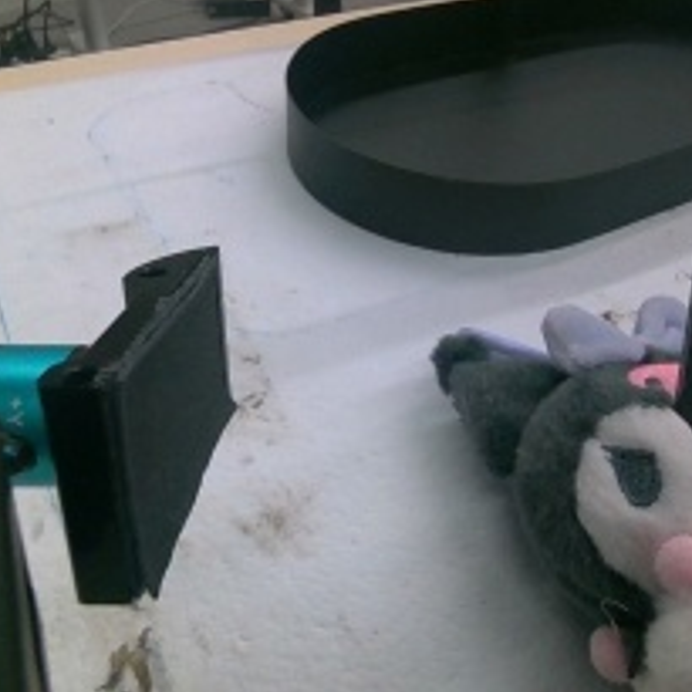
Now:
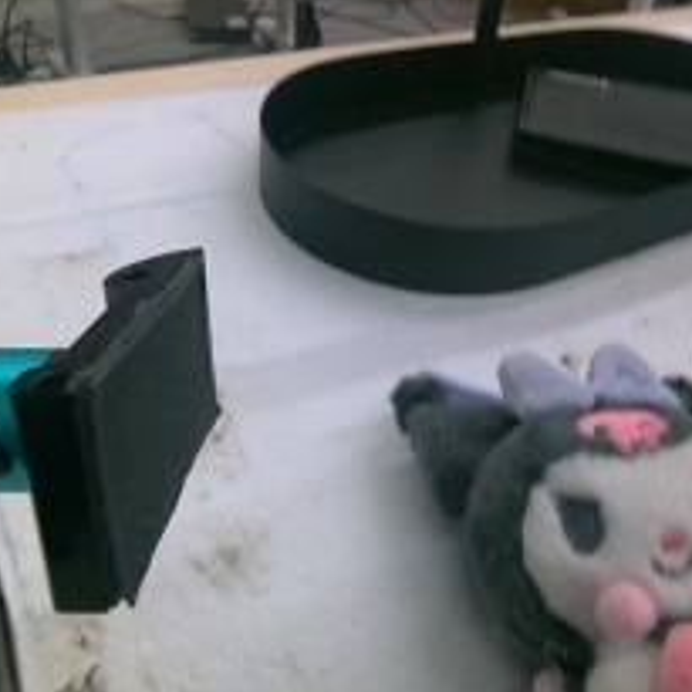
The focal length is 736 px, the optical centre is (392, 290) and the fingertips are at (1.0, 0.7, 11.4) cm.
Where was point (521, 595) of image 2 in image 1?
[576, 551]
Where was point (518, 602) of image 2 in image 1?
[572, 558]
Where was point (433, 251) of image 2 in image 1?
[470, 209]
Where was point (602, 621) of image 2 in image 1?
[662, 574]
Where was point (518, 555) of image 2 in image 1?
[571, 510]
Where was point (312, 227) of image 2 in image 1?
[344, 191]
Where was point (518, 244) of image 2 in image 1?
[557, 200]
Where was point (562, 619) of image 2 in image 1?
[619, 573]
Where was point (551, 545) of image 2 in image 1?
[607, 498]
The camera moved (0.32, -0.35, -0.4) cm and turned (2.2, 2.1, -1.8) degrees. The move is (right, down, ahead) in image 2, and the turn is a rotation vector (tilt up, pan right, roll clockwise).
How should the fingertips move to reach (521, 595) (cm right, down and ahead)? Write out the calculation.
Same point in image 1: (576, 551)
Lens distortion: small
Without the rotation = (576, 551) rotated by (-2.2, -2.1, 1.8) degrees = (541, 586)
Disparity in x = 541 - 521 = 20 px
Pixels from centre = 541 - 392 = 149 px
Depth = (focal length · move right - pixels from centre · move ahead) / disparity = (736 · 0.32 - 149 · (-0.4)) / 20 = (235.52 - (-59.6)) / 20 = 295.12 / 20 = 14.8 cm
Right of the camera = (x - centre x) · depth / focal length = (521 - 392) · 14.8 / 736 = 2.6 cm
Down from the camera = (y - centre y) · depth / focal length = (595 - 290) · 14.8 / 736 = 6.1 cm
Offset = (right, down, depth) - fingertips = (2.6, 6.1, 14.8) - (1.0, 0.7, 11.4) = (1.6, 5.4, 3.4) cm
Between the fingers? no
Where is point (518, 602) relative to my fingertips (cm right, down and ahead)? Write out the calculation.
Same point in image 1: (572, 558)
Lens distortion: small, but the parallax is too slight for a reliable depth
Depth ≈ 14.3 cm
Right of the camera = (x - centre x) · depth / focal length = (518 - 392) · 14.3 / 736 = 2.4 cm
Down from the camera = (y - centre y) · depth / focal length = (602 - 290) · 14.3 / 736 = 6.1 cm
Offset = (right, down, depth) - fingertips = (2.4, 6.1, 14.3) - (1.0, 0.7, 11.4) = (1.4, 5.4, 2.9) cm
Between the fingers? no
